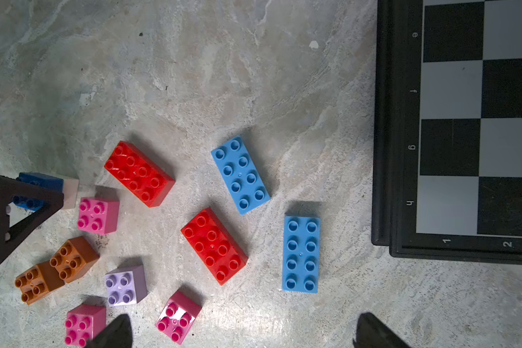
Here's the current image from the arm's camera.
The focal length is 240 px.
> Teleop check: in the wrist view, should I jog up or down to line up with the black-framed chessboard @ (x=486, y=125), and how far in inches? Use a full sentence.
The vertical component of the black-framed chessboard @ (x=486, y=125)'s offset from the gripper axis, in the wrist image, is 1.9 inches up.
> Does the TCP fall short of the black-framed chessboard @ (x=486, y=125) after 8 inches along its heading? Yes or no?
no
> The black-framed chessboard @ (x=486, y=125), relative to the gripper: left side or right side? Tell me briefly.
The black-framed chessboard @ (x=486, y=125) lies to the gripper's right.
